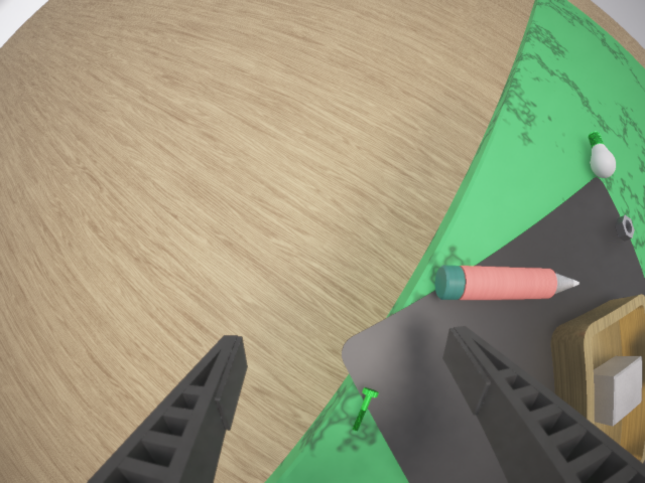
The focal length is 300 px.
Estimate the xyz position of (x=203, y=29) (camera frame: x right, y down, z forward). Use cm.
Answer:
(-60.4, -107.3, 118.8)

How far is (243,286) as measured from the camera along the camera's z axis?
2.864 feet

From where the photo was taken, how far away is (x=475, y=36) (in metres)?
1.22

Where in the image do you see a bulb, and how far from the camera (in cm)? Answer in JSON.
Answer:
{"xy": [601, 157], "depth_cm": 14.5}

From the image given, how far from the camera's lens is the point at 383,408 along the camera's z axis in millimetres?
123

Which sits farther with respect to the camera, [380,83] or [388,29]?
[388,29]

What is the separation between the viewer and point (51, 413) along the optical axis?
714mm

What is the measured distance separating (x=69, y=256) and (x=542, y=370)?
1.33 metres

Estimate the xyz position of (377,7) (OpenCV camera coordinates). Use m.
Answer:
(0.289, -1.234, 1.246)

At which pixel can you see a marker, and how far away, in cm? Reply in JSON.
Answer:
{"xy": [498, 283], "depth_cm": 12.3}

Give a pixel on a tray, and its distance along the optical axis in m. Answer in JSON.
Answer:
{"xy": [605, 348], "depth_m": 0.125}

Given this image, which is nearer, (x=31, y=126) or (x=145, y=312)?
(x=145, y=312)

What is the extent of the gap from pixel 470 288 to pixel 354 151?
0.93 metres

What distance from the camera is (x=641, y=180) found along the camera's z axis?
0.544 ft

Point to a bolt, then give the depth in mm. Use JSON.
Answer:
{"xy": [364, 406], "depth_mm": 119}

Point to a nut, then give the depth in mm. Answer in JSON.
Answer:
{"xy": [622, 228], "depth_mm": 143}

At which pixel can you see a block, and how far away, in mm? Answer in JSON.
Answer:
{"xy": [617, 388], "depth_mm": 95}

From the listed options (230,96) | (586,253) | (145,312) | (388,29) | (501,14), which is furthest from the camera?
(501,14)

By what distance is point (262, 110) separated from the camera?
3.408 feet

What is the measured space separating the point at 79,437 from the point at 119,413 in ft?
0.91

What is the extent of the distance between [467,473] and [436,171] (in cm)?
99.8

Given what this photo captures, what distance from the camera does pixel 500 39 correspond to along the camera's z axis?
4.040ft

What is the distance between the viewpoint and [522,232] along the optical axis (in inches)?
5.80
